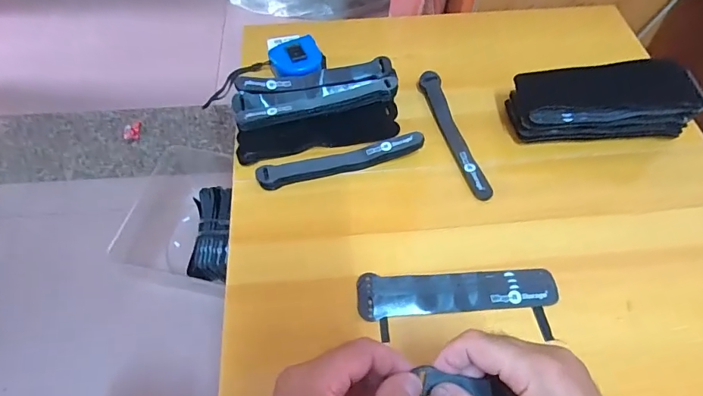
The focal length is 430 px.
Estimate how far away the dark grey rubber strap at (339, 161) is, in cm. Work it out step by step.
Edge pixels: (256, 180), (424, 142)
Actual size ≈ 20.2 cm
Apparent size = √((424 − 256)² + (180 − 142)²) = 172 px
Distance from the camera = focal length × actual size / apparent size = 430 × 20.2 / 172 = 50.5 cm
